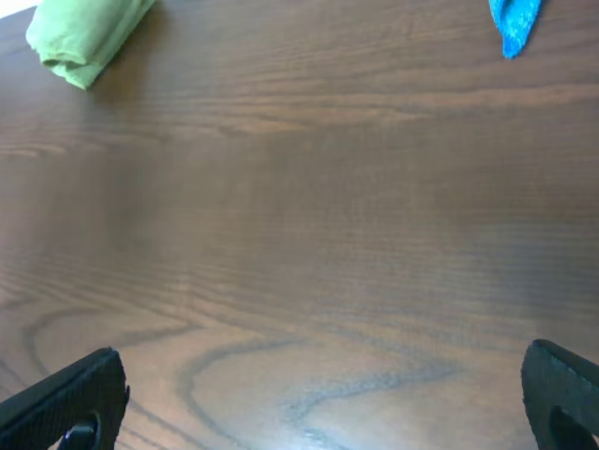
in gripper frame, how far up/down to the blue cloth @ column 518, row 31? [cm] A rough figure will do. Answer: up 8 cm
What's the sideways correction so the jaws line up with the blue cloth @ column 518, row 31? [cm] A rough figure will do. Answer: right 15 cm
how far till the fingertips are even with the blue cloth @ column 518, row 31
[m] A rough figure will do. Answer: 0.26 m
